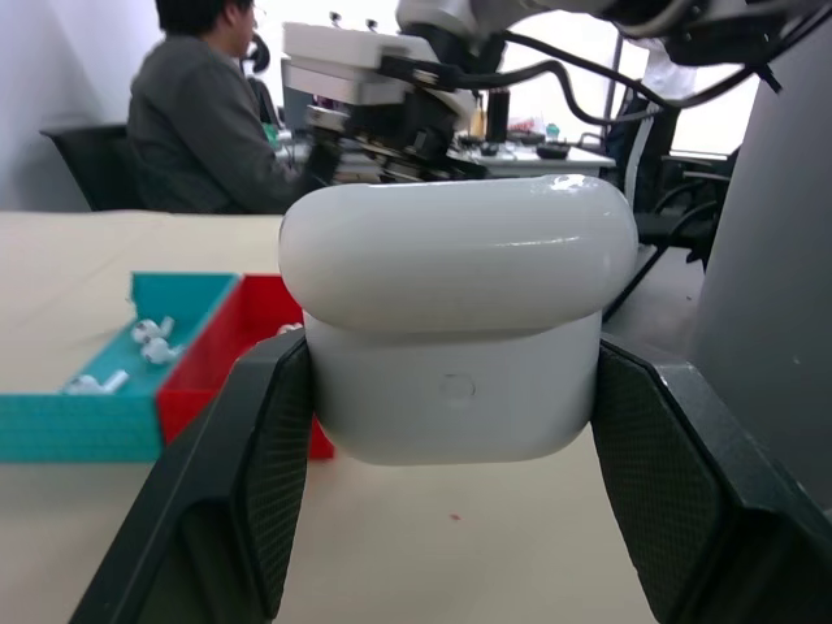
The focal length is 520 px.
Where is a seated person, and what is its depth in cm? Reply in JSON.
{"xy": [202, 124], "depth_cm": 96.5}
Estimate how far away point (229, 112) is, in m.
0.982
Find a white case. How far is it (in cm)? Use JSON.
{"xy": [455, 326], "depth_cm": 7.7}
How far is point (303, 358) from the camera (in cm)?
8.8
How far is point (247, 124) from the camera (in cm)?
100.6
